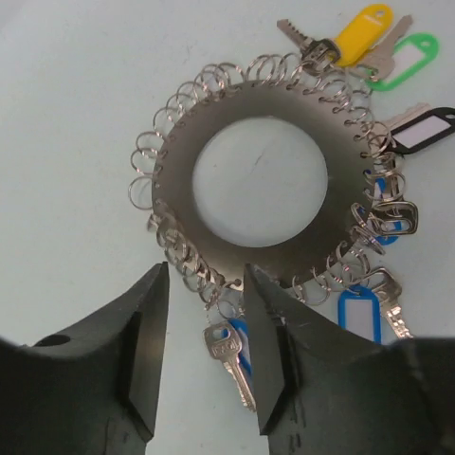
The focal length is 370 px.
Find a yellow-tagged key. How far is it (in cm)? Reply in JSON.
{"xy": [372, 23], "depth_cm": 24.6}
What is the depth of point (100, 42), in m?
0.295
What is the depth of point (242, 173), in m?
0.247
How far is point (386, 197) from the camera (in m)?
0.225
